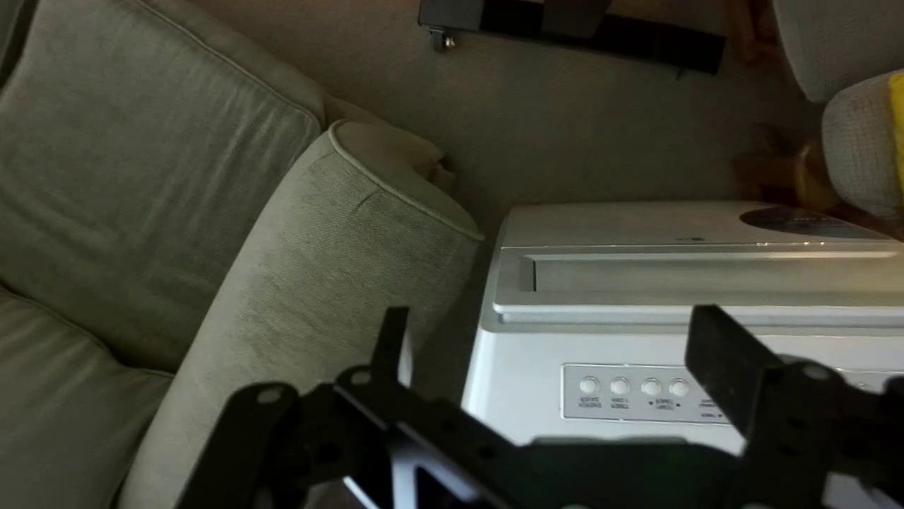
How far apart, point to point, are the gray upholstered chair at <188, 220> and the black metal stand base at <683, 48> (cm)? About 101.0 cm, straight-line.
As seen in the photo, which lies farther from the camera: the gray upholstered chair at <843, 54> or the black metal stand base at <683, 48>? The black metal stand base is deeper.
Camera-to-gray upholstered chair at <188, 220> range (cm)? The gray upholstered chair at <188, 220> sits about 89.6 cm away.
